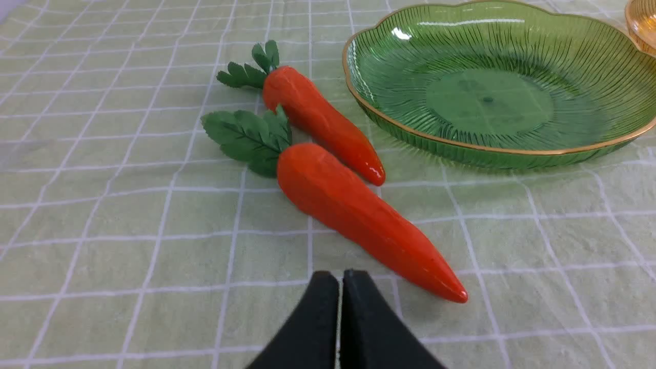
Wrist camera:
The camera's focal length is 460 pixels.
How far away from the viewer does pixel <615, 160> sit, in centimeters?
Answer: That's 32.6 cm.
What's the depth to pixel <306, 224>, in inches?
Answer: The depth is 11.7 in.
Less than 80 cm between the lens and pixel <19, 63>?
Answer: Yes
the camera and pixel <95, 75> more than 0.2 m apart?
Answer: Yes
